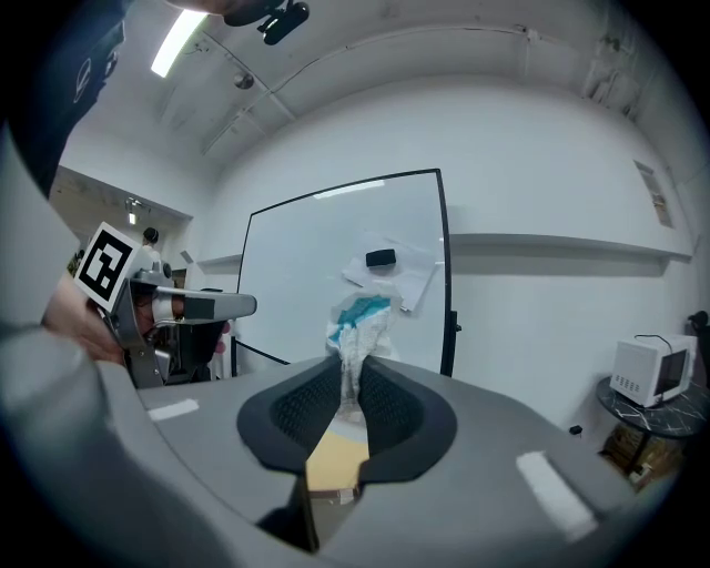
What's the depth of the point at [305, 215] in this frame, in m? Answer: About 0.841m from the camera.
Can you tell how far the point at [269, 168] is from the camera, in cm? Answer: Maybe 141.8cm.
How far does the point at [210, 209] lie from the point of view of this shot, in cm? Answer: The depth is 200.4cm.
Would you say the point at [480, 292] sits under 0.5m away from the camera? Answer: No.
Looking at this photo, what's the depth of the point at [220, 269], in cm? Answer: Depth: 176.0cm.
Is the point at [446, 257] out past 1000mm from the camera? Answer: No.
